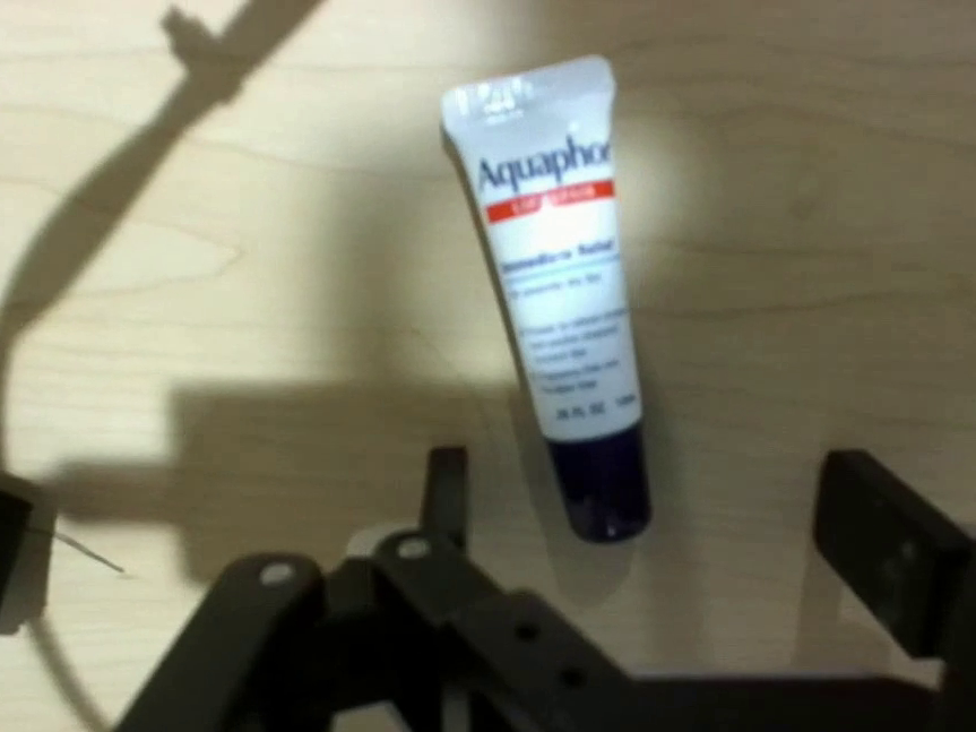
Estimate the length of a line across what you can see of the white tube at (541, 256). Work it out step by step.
Real span: about 7.7 cm
Opposite edges: (526, 72), (562, 499)
Span in pixels = sqrt((562 - 526)^2 + (499 - 72)^2) = 429 px
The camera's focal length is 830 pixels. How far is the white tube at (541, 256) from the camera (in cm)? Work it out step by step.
Distance = focal length * real span / span in pixels = 830 * 7.7 / 429 = 14.9 cm
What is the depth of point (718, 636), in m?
0.18
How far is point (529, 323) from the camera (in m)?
0.15
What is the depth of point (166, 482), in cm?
17.5
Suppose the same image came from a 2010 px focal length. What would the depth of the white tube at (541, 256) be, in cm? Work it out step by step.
Distance = focal length * real span / span in pixels = 2010 * 7.7 / 429 = 36.1 cm
